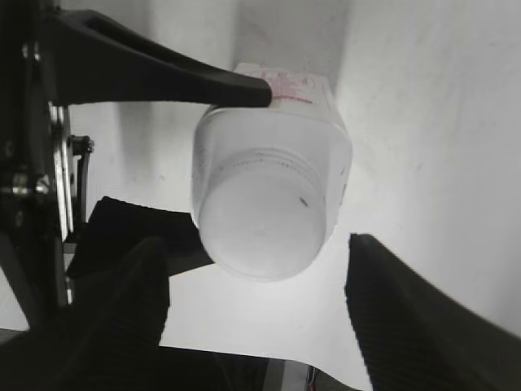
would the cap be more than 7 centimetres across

No.

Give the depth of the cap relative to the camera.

11.9 centimetres.

